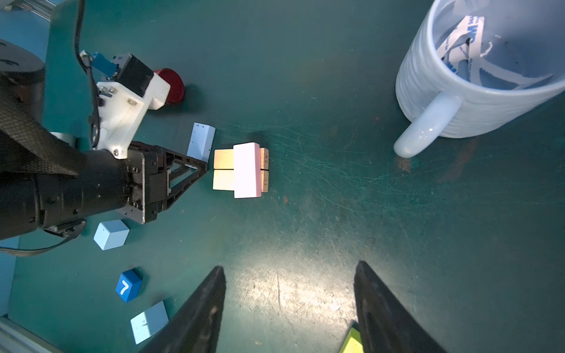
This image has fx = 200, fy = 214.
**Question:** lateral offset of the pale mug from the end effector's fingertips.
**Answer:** For the pale mug: 0.177 m to the right.

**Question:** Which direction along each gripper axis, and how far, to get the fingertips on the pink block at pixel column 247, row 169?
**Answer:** Measured from the fingertips in the gripper's frame, the pink block at pixel column 247, row 169 lies 0.040 m to the left, 0.024 m down and 0.144 m forward.

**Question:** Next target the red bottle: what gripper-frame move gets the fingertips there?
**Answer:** That's 0.160 m to the left, 0.045 m up and 0.260 m forward.

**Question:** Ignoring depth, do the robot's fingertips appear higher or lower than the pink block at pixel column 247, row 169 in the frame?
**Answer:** The robot's fingertips are lower in the frame.

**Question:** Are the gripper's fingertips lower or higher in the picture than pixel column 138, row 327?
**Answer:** In the picture, the gripper's fingertips appear higher than pixel column 138, row 327.

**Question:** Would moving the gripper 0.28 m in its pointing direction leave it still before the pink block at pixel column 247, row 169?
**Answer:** No

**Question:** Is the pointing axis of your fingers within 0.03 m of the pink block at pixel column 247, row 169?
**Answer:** No

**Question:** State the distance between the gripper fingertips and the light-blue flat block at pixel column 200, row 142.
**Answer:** Roughly 0.230 m.

